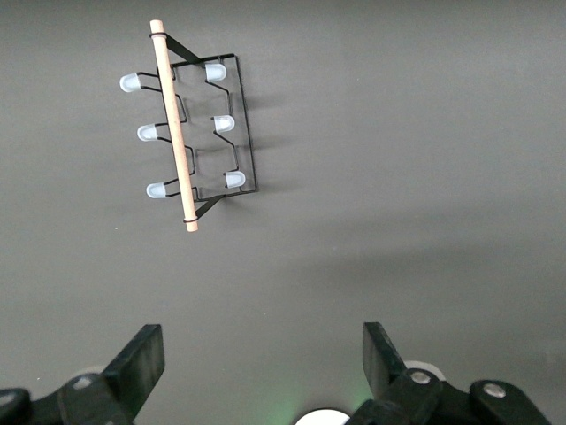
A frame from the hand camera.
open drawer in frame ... no
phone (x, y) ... phone not visible
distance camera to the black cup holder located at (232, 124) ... 0.507m
